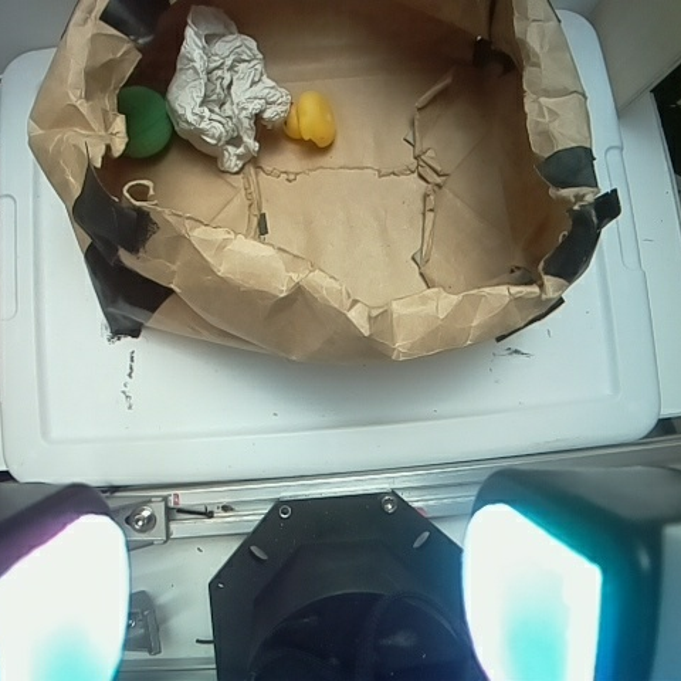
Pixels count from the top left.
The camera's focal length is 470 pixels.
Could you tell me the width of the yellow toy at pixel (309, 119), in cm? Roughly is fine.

3cm.

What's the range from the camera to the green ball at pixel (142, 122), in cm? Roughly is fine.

28cm.

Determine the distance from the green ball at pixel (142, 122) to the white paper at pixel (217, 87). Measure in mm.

51mm.

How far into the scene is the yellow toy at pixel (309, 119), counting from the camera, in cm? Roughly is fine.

28cm.

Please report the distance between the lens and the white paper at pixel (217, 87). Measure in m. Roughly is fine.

0.27m.

